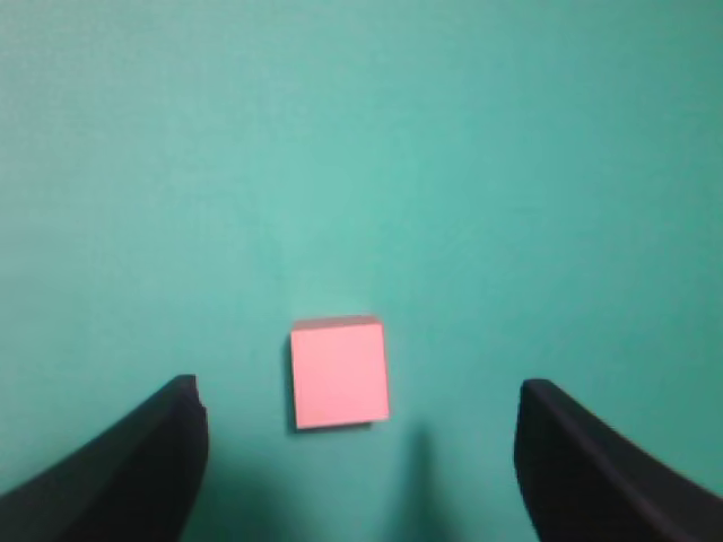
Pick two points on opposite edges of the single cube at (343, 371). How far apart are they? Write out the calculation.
True size: about 3.1 cm
Endpoints: (290, 375), (388, 368)
Size in the image = sqrt((388 - 290)^2 + (375 - 368)^2) = 98 px
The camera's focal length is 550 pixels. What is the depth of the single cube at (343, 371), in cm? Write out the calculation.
Depth = focal length * true size / size in the image = 550 * 3.1 / 98 = 17.4 cm
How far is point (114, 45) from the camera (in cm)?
19.9
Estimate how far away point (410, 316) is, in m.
0.204
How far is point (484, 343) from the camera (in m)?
0.206
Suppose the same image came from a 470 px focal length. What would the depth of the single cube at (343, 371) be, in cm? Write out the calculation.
Depth = focal length * true size / size in the image = 470 * 3.1 / 98 = 14.9 cm
